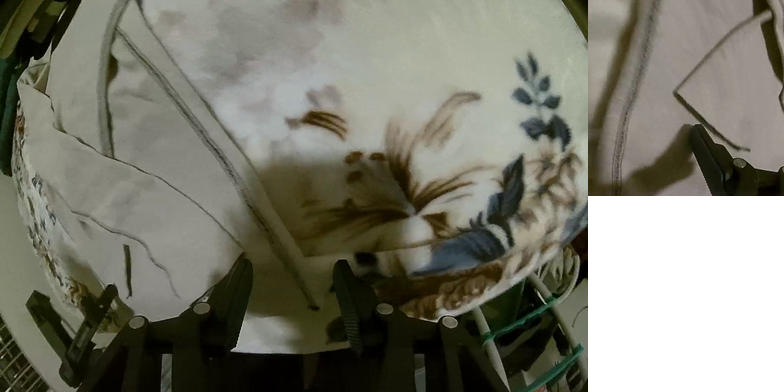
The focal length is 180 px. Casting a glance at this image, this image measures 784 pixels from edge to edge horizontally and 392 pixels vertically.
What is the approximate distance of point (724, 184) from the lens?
3.13 inches

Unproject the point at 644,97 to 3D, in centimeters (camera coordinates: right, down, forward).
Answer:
(-2.4, -0.1, 10.3)

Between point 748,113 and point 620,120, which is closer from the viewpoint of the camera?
point 620,120

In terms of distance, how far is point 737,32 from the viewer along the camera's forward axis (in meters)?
0.14

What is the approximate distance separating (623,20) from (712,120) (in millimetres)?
95

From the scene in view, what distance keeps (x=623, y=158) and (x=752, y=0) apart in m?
0.17

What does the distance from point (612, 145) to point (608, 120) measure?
1.6cm

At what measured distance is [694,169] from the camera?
135 mm

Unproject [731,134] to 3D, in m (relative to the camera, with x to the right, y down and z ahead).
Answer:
(0.041, 0.032, 0.155)

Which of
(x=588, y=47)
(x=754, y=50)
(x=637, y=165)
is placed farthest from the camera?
(x=754, y=50)

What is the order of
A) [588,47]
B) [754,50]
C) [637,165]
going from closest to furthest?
[588,47] → [637,165] → [754,50]

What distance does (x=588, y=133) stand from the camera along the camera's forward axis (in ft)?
0.32

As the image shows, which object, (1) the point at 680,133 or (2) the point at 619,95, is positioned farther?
(1) the point at 680,133

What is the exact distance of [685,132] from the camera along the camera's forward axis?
0.409 ft

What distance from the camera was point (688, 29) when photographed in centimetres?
11.2

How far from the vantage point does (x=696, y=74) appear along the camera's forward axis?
4.78 inches

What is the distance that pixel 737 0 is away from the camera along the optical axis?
0.13 m

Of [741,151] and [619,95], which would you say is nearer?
[619,95]

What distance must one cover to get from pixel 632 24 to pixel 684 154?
9.4cm

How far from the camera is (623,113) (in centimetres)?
9.7

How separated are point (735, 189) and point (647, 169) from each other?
0.06 metres

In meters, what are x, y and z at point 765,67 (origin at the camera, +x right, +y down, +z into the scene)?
(0.080, -0.027, 0.163)
